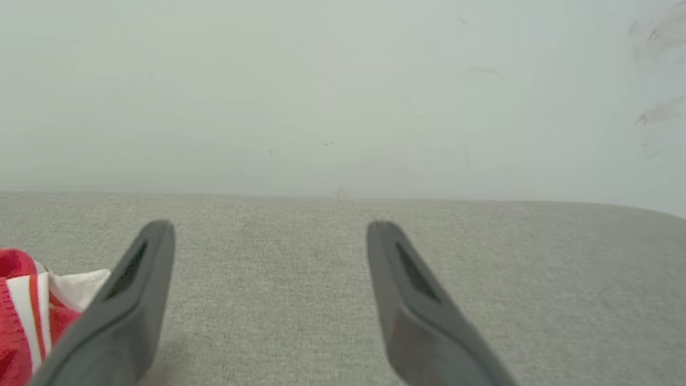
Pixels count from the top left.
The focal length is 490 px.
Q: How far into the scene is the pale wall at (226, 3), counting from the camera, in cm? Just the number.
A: 50.7
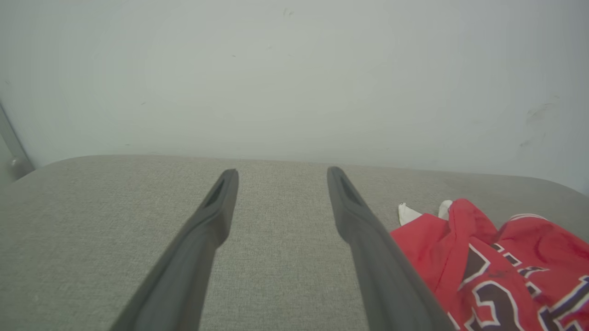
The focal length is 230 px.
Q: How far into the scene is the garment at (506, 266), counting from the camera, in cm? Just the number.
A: 16.2
